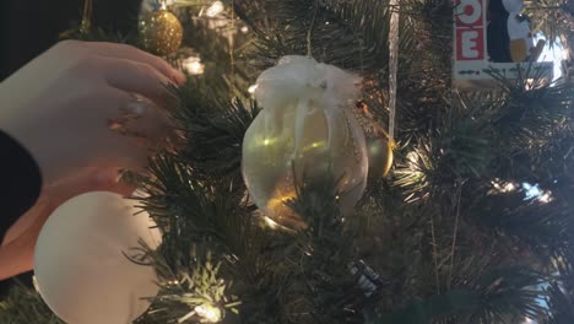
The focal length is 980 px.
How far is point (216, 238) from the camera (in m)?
0.668
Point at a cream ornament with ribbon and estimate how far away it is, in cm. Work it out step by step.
Location: (303, 136)
Edges: (288, 227), (315, 61)
Size in pixels = sqrt((315 - 288)^2 + (227 - 61)^2) = 168 px
Physical size ≈ 10.5 cm
Distance = focal length * physical size / size in pixels = 980 * 10.5 / 168 = 61.2 cm
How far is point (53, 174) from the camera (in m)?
0.703
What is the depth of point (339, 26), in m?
0.723
